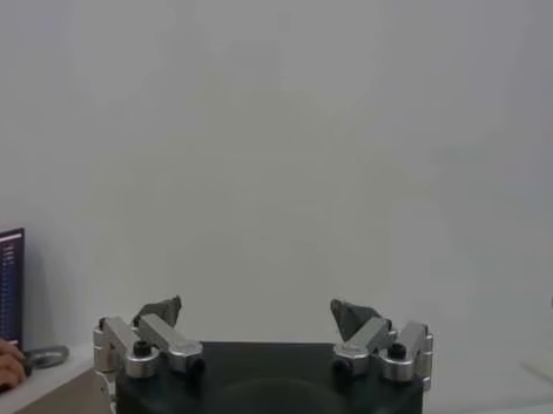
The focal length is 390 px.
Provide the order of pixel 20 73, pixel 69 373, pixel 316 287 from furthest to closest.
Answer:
pixel 20 73 → pixel 316 287 → pixel 69 373

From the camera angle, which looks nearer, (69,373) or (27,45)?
(69,373)

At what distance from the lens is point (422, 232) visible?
2.137 feet

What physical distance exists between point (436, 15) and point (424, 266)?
413 mm

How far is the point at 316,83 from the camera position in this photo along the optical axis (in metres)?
0.680

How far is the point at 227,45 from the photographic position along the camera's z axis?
0.702 m

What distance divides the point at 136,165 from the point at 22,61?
344 mm

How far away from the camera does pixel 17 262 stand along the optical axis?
0.700 metres

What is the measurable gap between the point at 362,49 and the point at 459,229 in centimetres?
33.9

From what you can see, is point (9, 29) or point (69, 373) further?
point (9, 29)

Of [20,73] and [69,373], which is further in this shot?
[20,73]

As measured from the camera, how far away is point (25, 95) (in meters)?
0.748

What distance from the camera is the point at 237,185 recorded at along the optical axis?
689 millimetres

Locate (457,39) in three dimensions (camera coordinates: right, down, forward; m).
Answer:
(0.293, -0.273, 0.655)

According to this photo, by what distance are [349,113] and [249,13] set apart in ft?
0.849

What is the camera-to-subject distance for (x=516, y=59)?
642 mm

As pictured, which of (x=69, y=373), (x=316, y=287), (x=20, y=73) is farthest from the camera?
(x=20, y=73)

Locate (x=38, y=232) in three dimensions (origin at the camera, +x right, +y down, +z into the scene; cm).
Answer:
(-47.8, 5.2, 73.2)

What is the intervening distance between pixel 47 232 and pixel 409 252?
0.677 metres

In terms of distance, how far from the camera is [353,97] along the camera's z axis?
672 millimetres

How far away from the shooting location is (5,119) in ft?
2.462

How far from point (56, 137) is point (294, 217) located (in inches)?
19.53

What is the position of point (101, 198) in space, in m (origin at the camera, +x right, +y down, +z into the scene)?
(-0.338, -0.016, 0.718)
